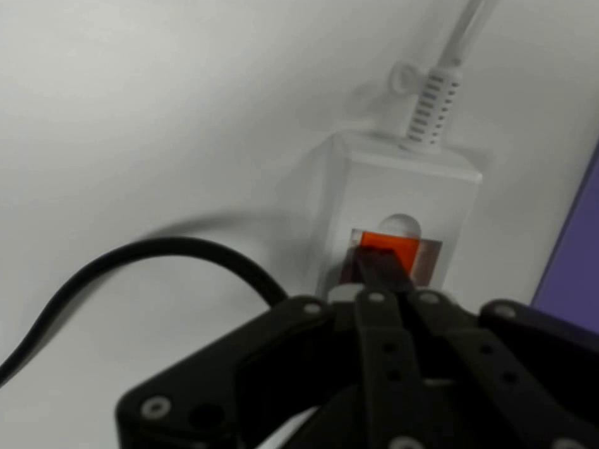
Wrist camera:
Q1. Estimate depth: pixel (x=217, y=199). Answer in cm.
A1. 20 cm

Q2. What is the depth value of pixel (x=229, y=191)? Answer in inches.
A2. 8 in

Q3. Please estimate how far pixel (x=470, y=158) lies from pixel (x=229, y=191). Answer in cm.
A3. 10 cm

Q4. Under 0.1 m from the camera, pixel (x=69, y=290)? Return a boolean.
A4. false

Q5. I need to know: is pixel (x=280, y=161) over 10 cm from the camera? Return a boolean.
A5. true

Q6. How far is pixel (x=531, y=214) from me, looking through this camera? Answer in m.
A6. 0.21 m

